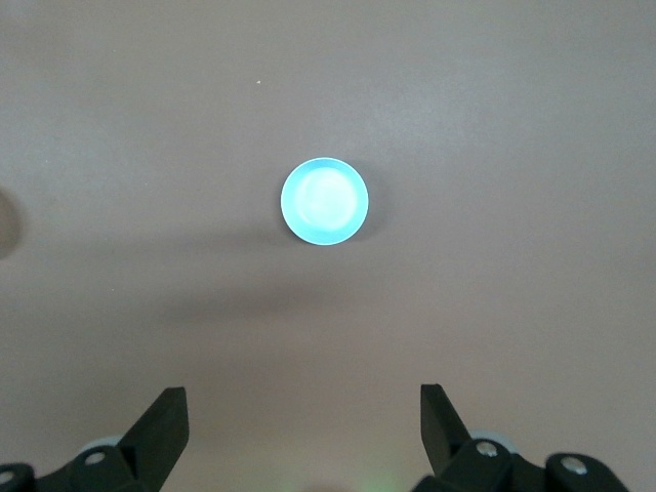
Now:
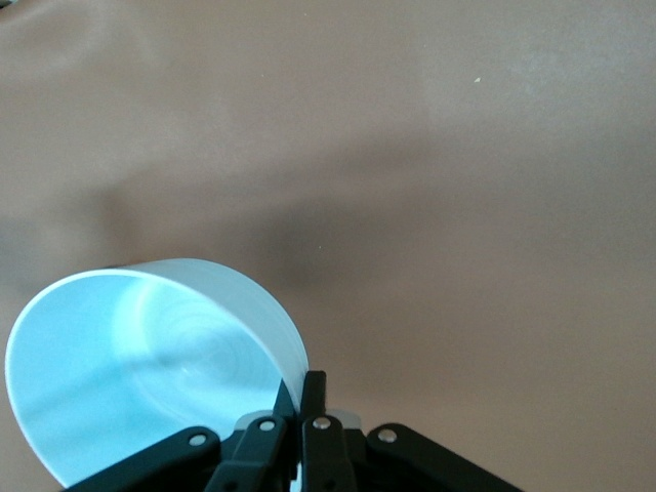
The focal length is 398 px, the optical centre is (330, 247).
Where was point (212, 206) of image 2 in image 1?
[61, 140]
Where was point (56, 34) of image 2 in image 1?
out of view
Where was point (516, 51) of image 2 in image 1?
[282, 65]
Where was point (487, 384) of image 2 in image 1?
[262, 291]
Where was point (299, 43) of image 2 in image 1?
[146, 31]
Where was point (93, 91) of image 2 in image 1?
out of view
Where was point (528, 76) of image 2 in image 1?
[289, 81]
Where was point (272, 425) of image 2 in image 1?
on the gripper
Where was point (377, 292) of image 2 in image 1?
[188, 218]
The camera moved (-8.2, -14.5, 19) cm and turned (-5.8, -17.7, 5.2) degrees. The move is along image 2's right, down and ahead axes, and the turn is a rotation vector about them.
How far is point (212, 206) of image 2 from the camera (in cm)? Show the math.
Match in image 1: (61, 140)
Lens distortion: small
Corrected for the turn = (61, 140) rotated by (5.8, 17.7, -5.2) degrees = (200, 131)
Shift in y = 131 - 206 = -75 px
Pixels from centre = 131 - 247 = -116 px
Depth = (focal length × move down - pixels from centre × move ahead) / shift = (398 × (-14.5) - (-116) × 19) / (-75) = (-5771 - (-2204)) / (-75) = -3567 / (-75) = 47.6 cm
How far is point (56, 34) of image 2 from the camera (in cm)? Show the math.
Match in image 1: out of view, so can't triangulate
Estimated depth ≈ 46.1 cm
